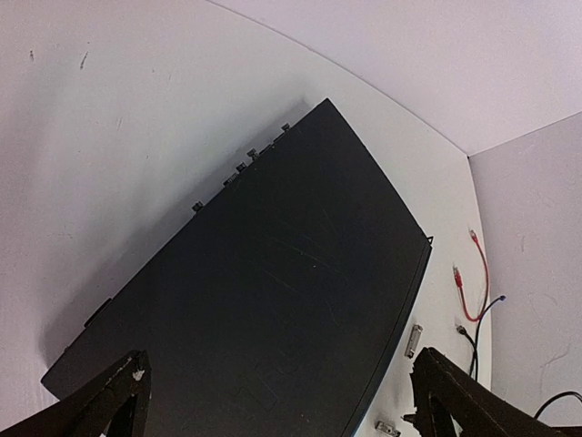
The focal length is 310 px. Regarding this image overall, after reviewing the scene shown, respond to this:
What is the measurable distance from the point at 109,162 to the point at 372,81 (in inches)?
20.19

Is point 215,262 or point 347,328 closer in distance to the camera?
point 215,262

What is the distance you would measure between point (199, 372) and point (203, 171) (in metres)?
0.20

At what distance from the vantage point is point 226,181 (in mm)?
329

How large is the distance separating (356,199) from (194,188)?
19.8 centimetres

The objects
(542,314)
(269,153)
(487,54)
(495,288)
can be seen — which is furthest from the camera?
(495,288)

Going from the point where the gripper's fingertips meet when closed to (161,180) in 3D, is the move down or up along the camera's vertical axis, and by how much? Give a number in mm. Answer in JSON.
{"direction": "up", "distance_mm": 85}

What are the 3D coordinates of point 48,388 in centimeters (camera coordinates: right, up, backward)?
(-16.3, -12.2, -14.9)

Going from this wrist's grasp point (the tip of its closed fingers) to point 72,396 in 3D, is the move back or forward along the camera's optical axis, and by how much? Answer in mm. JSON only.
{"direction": "back", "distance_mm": 34}

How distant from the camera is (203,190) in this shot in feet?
1.02

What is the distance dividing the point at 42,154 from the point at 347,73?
20.04 inches

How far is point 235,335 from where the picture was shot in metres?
0.25

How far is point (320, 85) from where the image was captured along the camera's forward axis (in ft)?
1.56

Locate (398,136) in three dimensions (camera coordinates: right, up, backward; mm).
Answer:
(234, 155, -581)

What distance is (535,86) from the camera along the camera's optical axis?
50.4 centimetres

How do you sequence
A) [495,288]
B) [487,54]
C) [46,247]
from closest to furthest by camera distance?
1. [46,247]
2. [487,54]
3. [495,288]

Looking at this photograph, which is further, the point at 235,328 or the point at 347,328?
the point at 347,328

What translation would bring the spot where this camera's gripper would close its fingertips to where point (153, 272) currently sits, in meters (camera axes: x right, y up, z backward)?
(-0.099, 0.007, -0.128)

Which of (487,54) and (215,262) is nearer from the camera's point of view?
(215,262)

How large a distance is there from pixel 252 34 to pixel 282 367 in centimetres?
44.6

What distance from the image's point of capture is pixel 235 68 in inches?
15.00

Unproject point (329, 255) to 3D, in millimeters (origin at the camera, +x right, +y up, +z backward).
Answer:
(51, -45, -331)

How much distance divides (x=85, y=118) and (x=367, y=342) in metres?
0.39

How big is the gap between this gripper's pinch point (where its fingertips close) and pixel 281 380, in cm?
19.4

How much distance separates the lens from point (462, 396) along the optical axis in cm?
6.2

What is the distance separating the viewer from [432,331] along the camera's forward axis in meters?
0.49

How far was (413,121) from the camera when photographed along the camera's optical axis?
0.64 m
